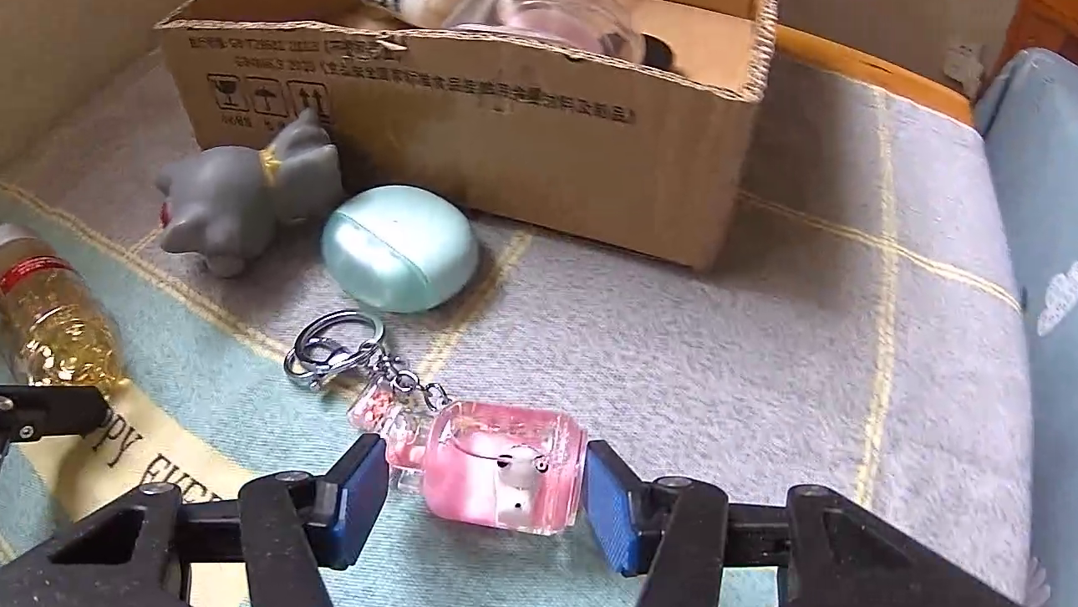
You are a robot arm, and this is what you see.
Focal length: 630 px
To make the grey cat toy's bounding box enclose the pink keychain bottle at 503,471 as well, do you extend it on the left or right side?
right

If I tell someone standing where the camera is to look right of the grey cat toy to find the pink keychain bottle at 503,471, is that correct advice?
yes

